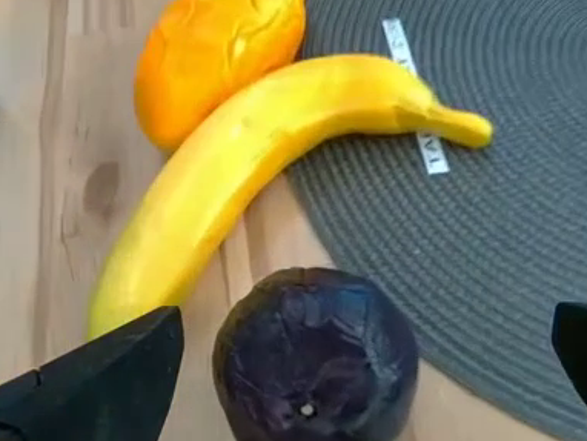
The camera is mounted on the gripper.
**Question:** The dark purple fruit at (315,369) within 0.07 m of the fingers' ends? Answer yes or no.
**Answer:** yes

